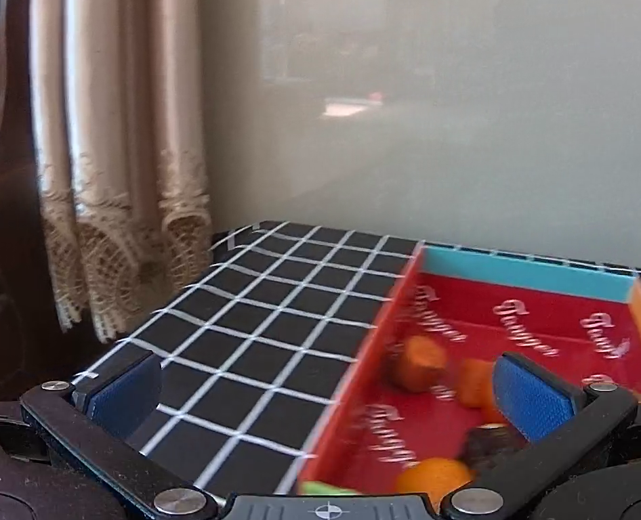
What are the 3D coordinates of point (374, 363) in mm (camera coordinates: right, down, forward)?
(28, 55, 263)

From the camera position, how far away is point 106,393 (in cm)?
10.3

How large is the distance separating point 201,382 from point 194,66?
38.5cm

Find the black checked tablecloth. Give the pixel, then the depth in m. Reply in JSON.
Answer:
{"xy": [262, 342], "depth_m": 0.353}

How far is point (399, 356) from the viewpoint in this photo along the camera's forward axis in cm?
29.6

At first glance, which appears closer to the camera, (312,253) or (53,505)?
(53,505)

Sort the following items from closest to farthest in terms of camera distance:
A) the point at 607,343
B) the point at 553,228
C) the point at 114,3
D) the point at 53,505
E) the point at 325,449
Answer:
the point at 53,505 < the point at 325,449 < the point at 607,343 < the point at 114,3 < the point at 553,228

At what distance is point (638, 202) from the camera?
480 millimetres

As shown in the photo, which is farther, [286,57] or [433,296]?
[286,57]

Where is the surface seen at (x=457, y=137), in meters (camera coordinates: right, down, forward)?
(0.151, -0.134, 0.531)

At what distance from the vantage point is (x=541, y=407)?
0.11m

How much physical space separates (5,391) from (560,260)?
0.72m

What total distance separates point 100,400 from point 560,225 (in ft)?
1.75

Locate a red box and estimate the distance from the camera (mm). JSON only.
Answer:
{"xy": [533, 308], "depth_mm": 351}

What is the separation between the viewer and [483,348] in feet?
1.12

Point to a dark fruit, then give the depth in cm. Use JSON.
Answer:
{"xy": [489, 443], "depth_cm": 20.0}

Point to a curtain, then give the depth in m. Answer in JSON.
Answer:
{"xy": [113, 71], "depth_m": 0.495}

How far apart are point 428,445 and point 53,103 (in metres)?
0.51

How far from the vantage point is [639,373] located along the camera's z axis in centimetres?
27.1

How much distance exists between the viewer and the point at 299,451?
10.06 inches

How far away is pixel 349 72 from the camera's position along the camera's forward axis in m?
0.55
